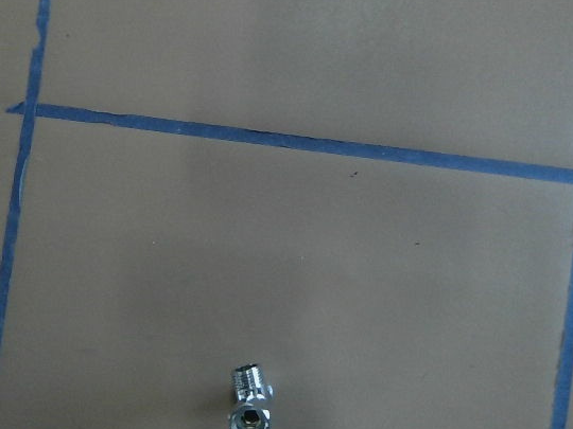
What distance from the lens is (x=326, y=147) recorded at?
0.356 meters

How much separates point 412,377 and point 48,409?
0.267 metres

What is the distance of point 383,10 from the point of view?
0.358 m

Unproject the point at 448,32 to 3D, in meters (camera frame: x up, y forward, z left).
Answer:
(0.131, 0.356, -0.116)

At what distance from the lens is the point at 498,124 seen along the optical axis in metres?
0.352

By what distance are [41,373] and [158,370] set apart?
8.8 cm

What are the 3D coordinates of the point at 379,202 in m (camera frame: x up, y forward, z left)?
(0.008, 0.353, -0.066)

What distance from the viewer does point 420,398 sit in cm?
34.7

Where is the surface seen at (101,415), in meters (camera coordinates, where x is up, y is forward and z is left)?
(-0.148, 0.354, 0.136)

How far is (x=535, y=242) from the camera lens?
0.348 meters

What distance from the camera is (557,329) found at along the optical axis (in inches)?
13.60

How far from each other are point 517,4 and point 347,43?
12.3 cm

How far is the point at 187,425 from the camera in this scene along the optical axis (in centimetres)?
35.2

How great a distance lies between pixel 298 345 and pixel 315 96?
18.0cm

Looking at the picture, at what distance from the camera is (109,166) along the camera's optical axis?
36.0cm

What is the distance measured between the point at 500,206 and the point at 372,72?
13.1 centimetres

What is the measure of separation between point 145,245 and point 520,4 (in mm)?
320

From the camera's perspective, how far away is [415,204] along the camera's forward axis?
352 mm
